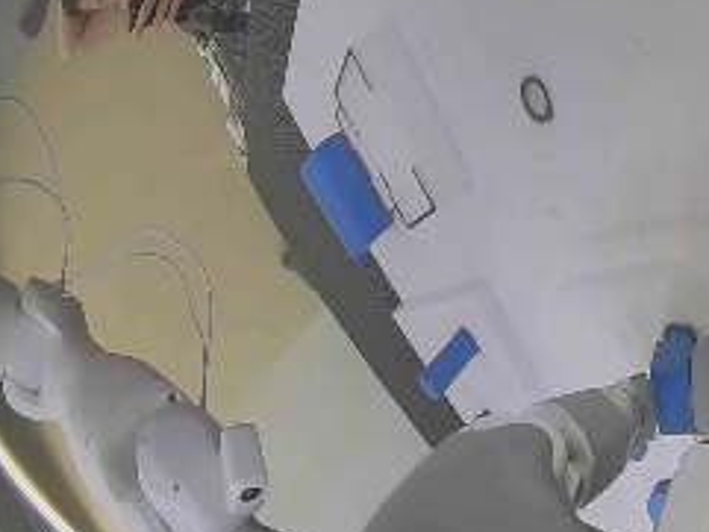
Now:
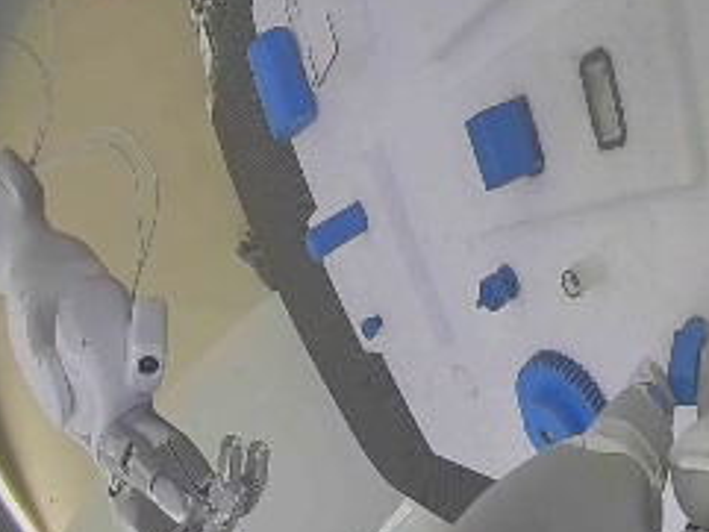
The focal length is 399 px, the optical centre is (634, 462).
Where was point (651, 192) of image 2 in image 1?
out of view
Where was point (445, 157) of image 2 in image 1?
[578, 324]
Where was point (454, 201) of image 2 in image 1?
[587, 359]
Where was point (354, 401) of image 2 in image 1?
[439, 437]
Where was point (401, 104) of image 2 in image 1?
[514, 256]
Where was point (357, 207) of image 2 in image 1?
[464, 334]
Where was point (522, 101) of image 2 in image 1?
[689, 331]
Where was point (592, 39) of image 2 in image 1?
out of view
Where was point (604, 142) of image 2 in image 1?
out of view
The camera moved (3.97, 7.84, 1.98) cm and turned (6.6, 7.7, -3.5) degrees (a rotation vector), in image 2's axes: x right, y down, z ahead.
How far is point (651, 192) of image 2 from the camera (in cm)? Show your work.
In image 1: out of view, so can't triangulate
Estimated depth ≈ 11.4 cm
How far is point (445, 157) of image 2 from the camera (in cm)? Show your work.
In image 1: (578, 324)
Lens distortion: too large to triangulate
Estimated depth ≈ 14.7 cm
